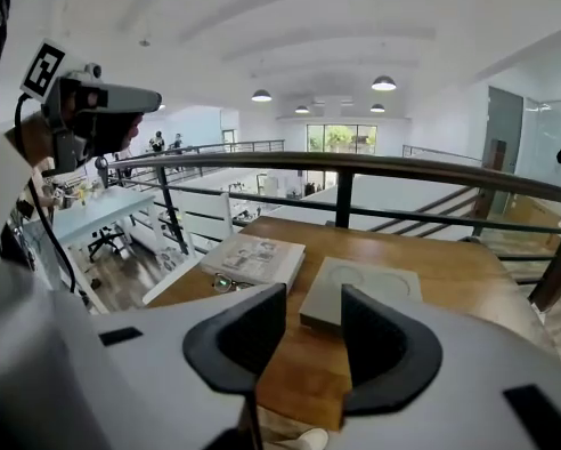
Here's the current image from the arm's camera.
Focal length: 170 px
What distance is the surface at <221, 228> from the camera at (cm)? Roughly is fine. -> 90 centimetres
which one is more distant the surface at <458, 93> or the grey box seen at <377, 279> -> the surface at <458, 93>
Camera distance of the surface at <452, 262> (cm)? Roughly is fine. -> 40 centimetres
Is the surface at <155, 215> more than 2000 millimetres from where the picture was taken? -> nope
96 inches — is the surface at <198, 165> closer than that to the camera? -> yep
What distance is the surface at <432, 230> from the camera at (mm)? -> 1755 millimetres
